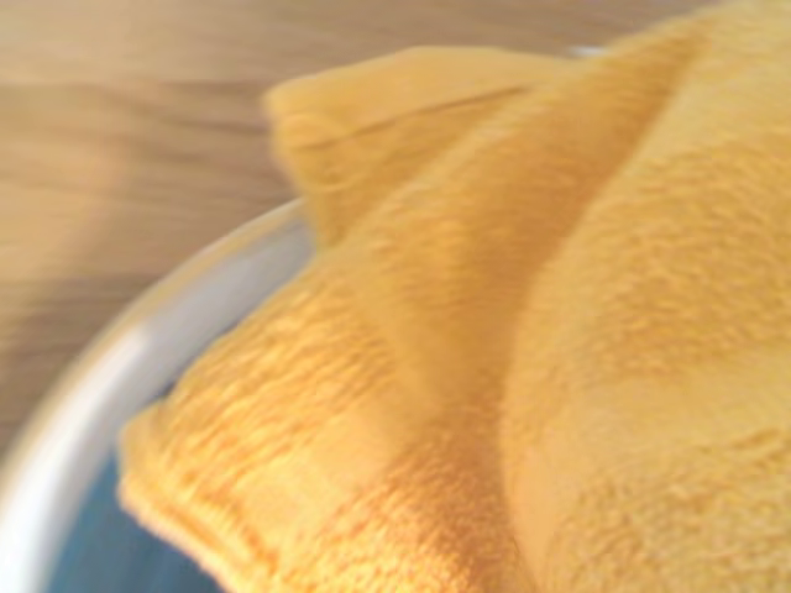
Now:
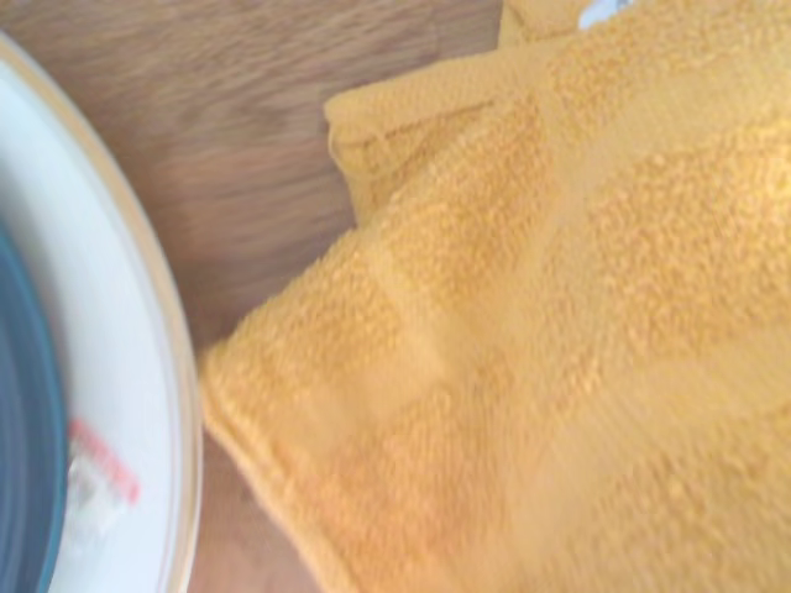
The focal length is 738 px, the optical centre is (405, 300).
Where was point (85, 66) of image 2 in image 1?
out of view
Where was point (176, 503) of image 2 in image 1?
out of view
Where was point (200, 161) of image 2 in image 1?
out of view
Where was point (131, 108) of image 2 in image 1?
out of view
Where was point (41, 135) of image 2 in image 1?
out of view
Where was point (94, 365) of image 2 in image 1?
out of view
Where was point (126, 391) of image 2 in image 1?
out of view
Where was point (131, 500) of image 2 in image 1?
out of view
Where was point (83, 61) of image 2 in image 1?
out of view
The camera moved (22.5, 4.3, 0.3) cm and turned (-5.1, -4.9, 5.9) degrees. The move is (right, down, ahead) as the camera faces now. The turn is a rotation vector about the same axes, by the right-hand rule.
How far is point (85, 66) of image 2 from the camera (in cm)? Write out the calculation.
In image 1: out of view, so can't triangulate
Depth ≈ 19.3 cm
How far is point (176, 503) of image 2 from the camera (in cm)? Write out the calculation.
In image 1: out of view, so can't triangulate
Depth ≈ 17.1 cm
